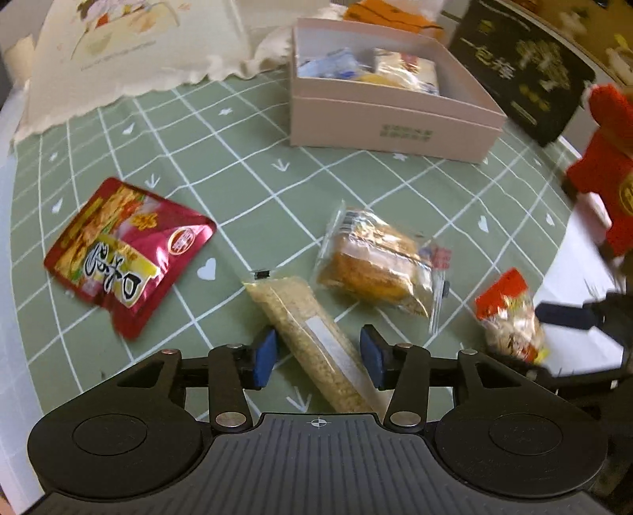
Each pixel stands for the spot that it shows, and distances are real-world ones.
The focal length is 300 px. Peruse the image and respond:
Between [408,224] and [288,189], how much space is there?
0.314 feet

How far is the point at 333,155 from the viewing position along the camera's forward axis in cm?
24.6

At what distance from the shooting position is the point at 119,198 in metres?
0.20

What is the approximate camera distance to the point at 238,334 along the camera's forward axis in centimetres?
16.6

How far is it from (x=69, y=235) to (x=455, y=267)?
0.996ft

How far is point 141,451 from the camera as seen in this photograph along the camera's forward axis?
1.73 inches

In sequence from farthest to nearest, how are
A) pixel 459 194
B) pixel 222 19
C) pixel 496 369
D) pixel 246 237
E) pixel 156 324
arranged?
1. pixel 222 19
2. pixel 459 194
3. pixel 246 237
4. pixel 156 324
5. pixel 496 369

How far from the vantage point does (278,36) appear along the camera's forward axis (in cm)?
34.8

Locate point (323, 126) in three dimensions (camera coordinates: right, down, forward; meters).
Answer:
(0.006, -0.112, 0.228)

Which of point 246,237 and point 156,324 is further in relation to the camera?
point 246,237

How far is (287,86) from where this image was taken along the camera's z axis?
0.29 m

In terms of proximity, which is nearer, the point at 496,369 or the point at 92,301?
the point at 496,369

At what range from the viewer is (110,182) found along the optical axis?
0.21 metres

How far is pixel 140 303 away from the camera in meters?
0.15

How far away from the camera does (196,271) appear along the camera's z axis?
0.18m

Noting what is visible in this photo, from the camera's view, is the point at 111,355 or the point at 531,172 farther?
the point at 531,172

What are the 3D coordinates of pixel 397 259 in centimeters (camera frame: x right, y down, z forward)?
(5.1, -0.2, 18.0)

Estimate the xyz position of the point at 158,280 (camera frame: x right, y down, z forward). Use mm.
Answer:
(-97, 11, 163)

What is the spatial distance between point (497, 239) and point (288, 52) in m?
0.36

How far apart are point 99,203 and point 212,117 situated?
14.1 cm

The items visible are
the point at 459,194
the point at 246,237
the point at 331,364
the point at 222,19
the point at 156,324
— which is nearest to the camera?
the point at 331,364

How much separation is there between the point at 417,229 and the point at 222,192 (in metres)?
0.15

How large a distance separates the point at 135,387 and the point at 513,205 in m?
0.32
